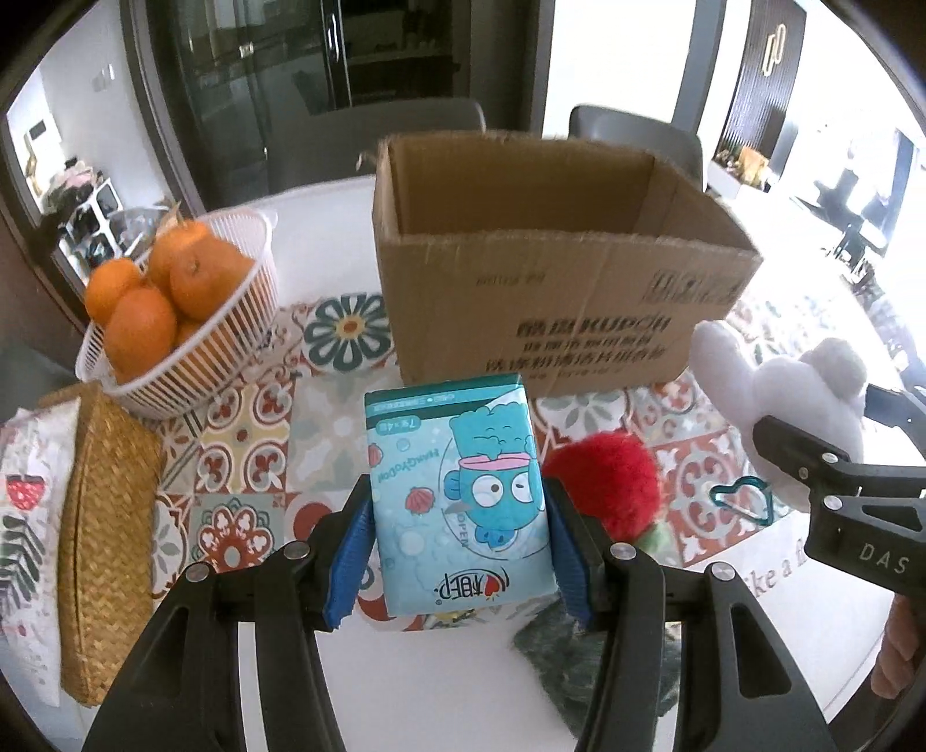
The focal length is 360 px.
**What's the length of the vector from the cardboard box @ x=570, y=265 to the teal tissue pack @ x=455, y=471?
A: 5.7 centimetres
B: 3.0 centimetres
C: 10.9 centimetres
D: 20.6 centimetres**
C

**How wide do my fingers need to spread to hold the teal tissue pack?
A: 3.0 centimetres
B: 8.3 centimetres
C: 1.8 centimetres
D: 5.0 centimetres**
D

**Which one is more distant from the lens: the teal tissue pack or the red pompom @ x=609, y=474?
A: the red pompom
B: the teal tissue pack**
A

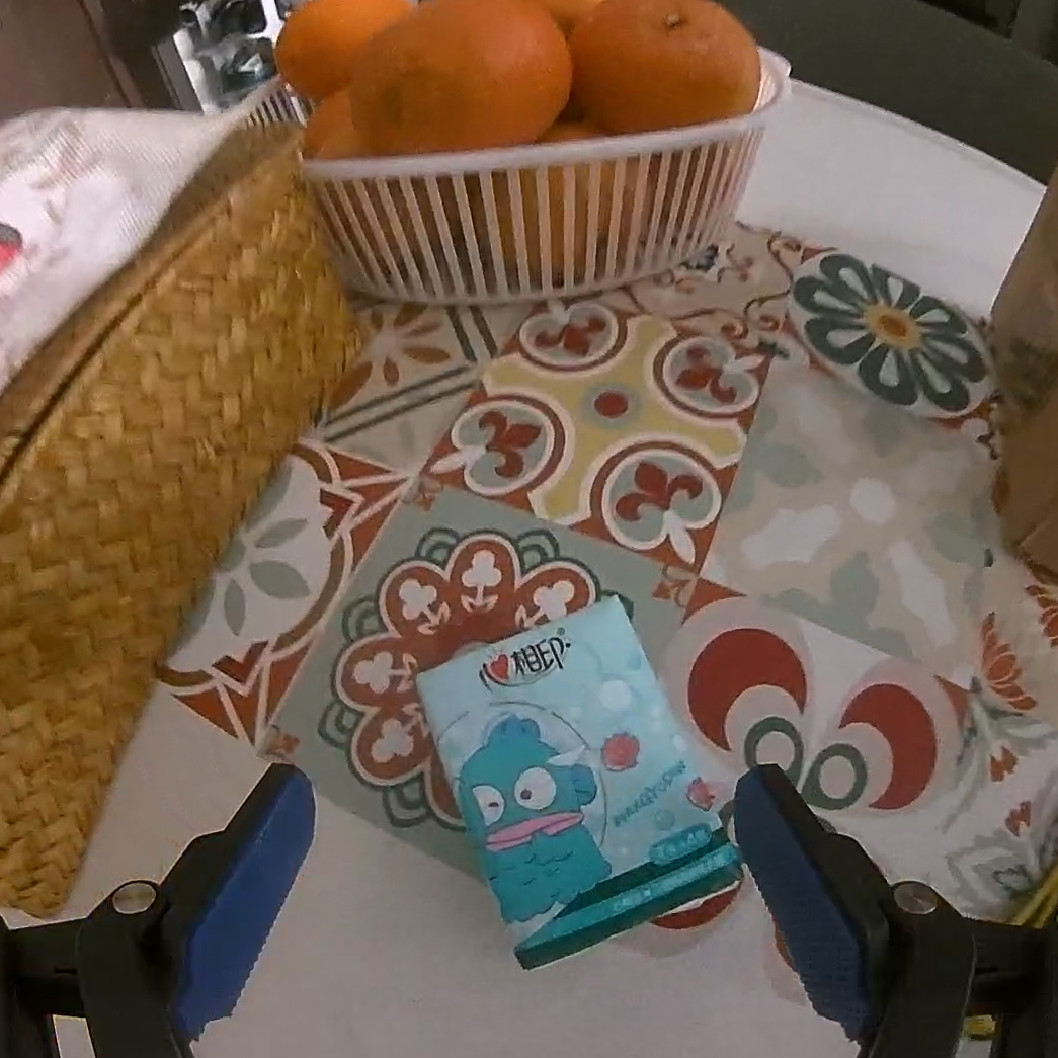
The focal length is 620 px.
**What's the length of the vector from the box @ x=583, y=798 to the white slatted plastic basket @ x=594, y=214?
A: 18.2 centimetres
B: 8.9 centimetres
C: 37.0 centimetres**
A

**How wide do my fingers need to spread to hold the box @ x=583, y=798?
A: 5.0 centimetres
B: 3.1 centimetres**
A

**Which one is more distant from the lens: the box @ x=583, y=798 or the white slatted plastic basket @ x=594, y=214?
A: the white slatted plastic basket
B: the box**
A

